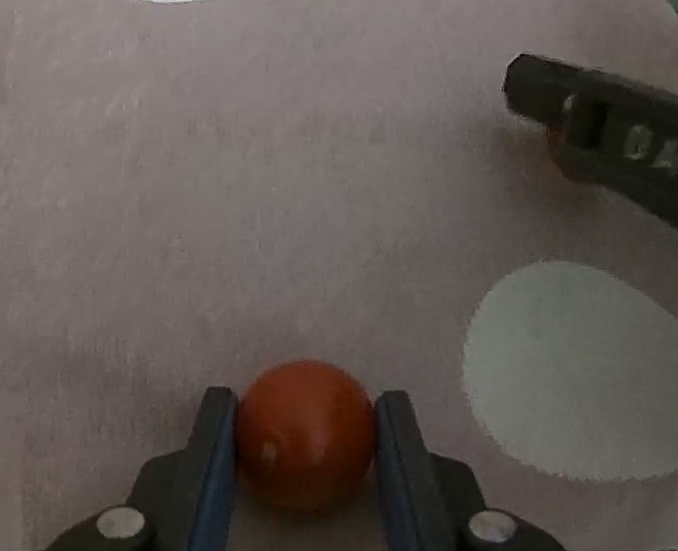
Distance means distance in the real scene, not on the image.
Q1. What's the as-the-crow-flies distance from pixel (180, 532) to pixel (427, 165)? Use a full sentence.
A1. The distance separating pixel (180, 532) and pixel (427, 165) is roughly 0.121 meters.

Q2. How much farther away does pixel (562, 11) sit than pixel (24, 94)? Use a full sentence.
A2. Pixel (562, 11) sits deeper in the scene than pixel (24, 94), by 0.067 meters.

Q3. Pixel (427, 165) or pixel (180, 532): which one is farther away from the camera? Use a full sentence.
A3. When pixel (427, 165) and pixel (180, 532) are compared by camera distance, the farther is pixel (427, 165).

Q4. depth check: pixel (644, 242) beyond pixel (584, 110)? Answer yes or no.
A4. Yes.

